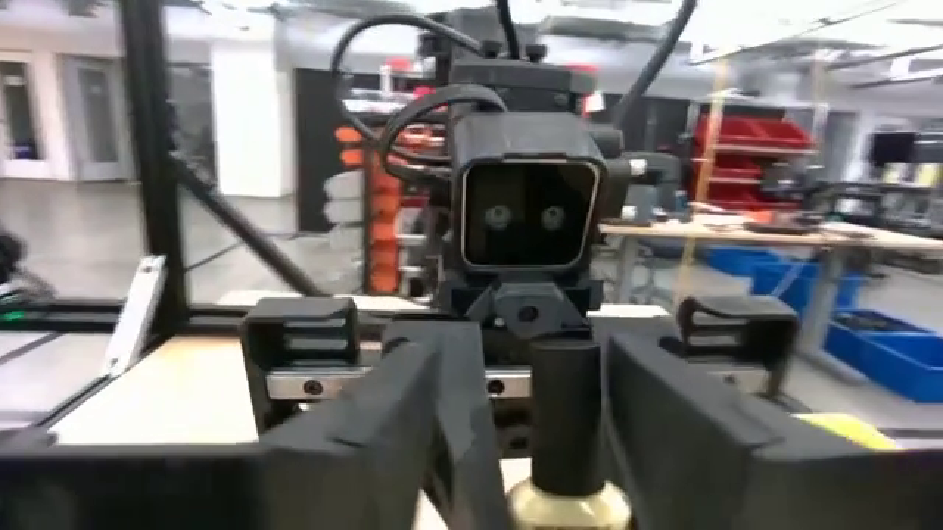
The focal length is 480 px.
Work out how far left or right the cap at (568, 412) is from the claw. right 0.9 centimetres
